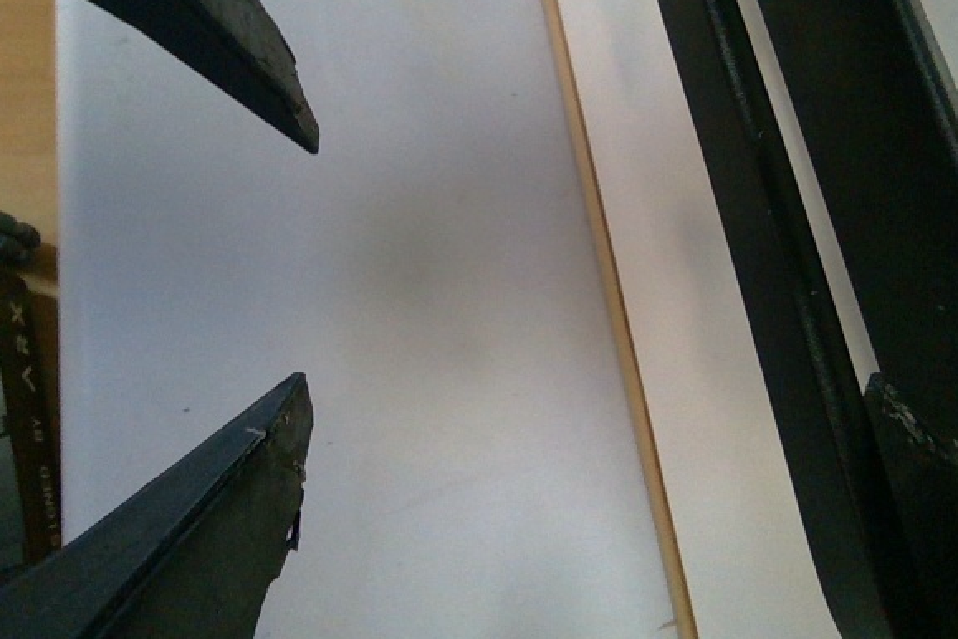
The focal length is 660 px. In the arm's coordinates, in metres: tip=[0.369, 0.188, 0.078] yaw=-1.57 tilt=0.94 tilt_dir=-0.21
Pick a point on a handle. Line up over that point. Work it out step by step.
Handle: pixel (766, 260)
Spot straight below the gripper: (421, 462)
Error right in the image: about 0.026 m
Error up in the image: about 0.019 m
Image right, in the arm's axes = (cos(yaw), sin(yaw)) = (cos(-1.57), sin(-1.57)) = (0.001, -1.000)
Image up, in the arm's axes = (-sin(yaw), cos(yaw)) = (1.000, 0.001)
Move = error right * image right + error up * image up = 0.026 * (0.001, -1.000) + 0.019 * (1.000, 0.001) = (0.019, -0.026) m
Goal = tip + move = (0.369, 0.188) + (0.019, -0.026) = (0.388, 0.162) m
Distance to move = sqrt(0.019^2 + (-0.026)^2) = 0.032 m
Lined up before the move (within 0.02 m)? 0.032 >= 0.02, so no
